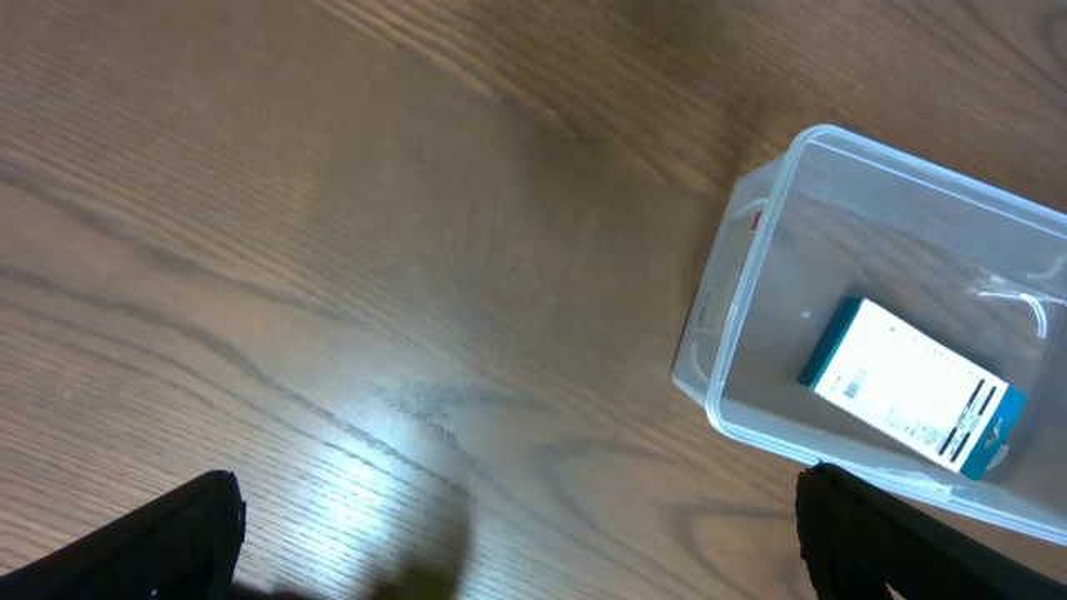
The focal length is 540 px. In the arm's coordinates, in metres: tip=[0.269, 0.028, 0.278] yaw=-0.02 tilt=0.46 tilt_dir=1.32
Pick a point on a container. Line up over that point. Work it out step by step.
Container: at (854, 222)
Where the gripper would land: (487, 346)
Offset right in the picture ≈ 0.274 m
Offset up in the picture ≈ 0.095 m
Picture right, in the arm's axes = (cos(yaw), sin(yaw)) = (cos(-0.02), sin(-0.02)) = (1.000, -0.020)
Picture up, in the arm's axes = (-sin(yaw), cos(yaw)) = (0.020, 1.000)
Move = offset right × picture right + offset up × picture up = 0.274 × (1.000, -0.020) + 0.095 × (0.020, 1.000) = (0.276, 0.090) m
Goal = tip + move = (0.269, 0.028) + (0.276, 0.090) = (0.545, 0.118) m
Length of the move = √(0.276² + 0.090²) = 0.290 m
Lined up to begin with (within 0.02 m)? 0.290 ≥ 0.02, so no
